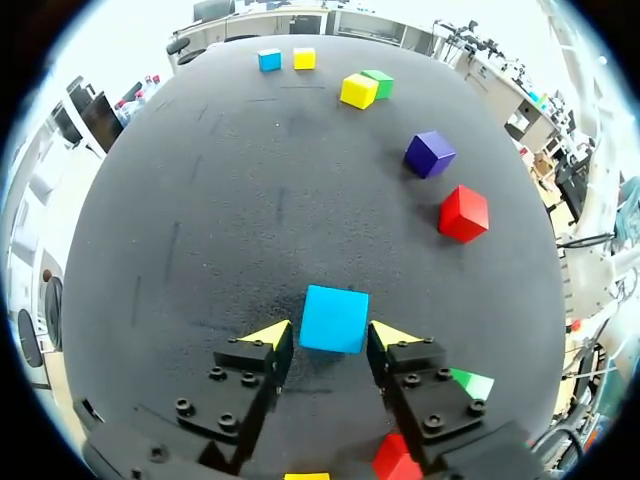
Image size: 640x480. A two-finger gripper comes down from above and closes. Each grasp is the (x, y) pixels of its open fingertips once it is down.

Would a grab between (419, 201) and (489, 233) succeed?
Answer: Yes

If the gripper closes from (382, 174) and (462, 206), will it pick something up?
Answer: No

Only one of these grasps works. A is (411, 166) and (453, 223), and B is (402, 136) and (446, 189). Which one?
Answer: B

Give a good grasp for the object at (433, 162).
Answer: [[402, 134], [452, 190]]

